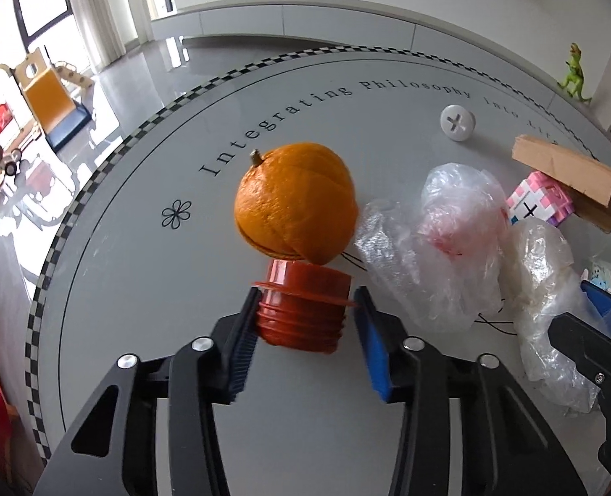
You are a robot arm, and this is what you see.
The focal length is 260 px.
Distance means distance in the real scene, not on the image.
- measured distance the point at x=420, y=263 to the point at x=224, y=287: 3.9 in
- range to the point at x=420, y=263: 4.2 in
- farthest of the point at x=370, y=61 and the point at x=329, y=415: the point at x=370, y=61
